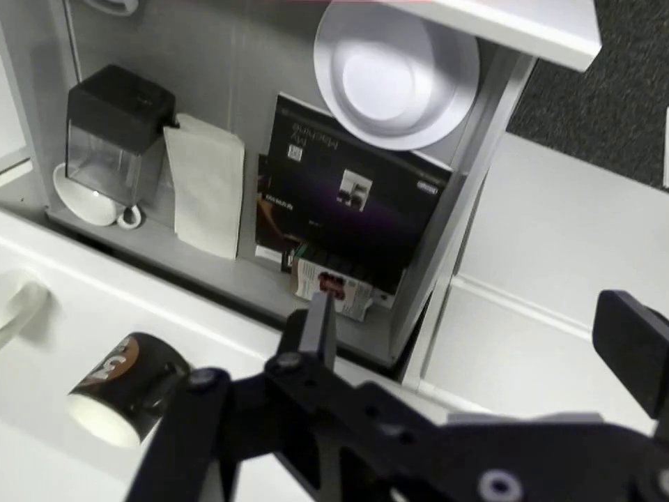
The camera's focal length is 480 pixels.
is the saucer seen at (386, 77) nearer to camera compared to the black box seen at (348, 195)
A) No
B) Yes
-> B
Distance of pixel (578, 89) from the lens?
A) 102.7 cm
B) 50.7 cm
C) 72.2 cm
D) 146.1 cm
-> A
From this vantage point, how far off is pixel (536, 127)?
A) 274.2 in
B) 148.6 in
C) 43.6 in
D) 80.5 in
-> C
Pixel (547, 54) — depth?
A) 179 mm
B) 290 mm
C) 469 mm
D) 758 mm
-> B
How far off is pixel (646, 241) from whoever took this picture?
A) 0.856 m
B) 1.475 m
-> A
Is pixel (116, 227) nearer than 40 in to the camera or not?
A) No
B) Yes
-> B
